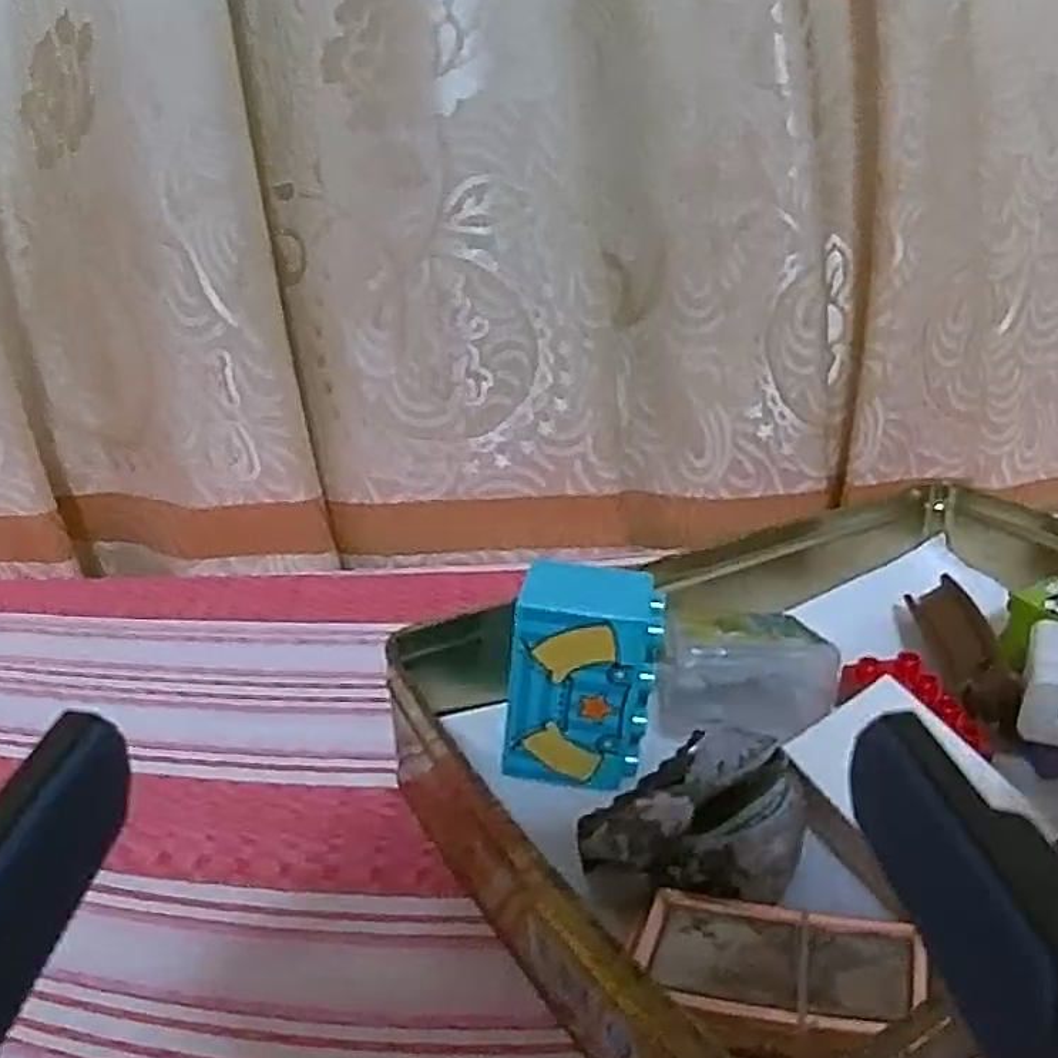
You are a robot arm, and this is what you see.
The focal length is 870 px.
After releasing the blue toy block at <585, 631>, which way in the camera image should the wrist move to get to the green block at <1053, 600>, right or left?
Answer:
right
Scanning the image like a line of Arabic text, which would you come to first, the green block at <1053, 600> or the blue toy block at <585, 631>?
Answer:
the green block
